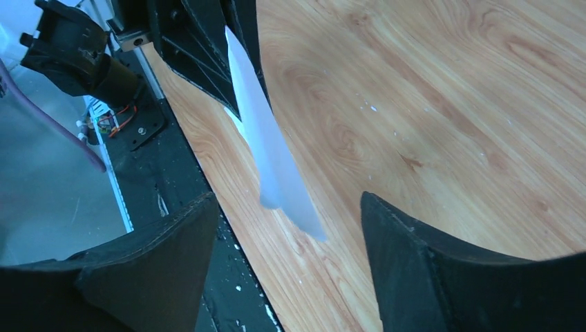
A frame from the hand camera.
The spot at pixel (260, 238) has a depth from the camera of 33.1 cm.
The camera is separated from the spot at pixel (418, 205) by 28.7 cm.
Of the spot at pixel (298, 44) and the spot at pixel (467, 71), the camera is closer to the spot at pixel (467, 71).
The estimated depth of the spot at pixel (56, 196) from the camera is 45.9 cm.
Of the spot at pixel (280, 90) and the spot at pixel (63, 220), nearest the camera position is the spot at pixel (280, 90).
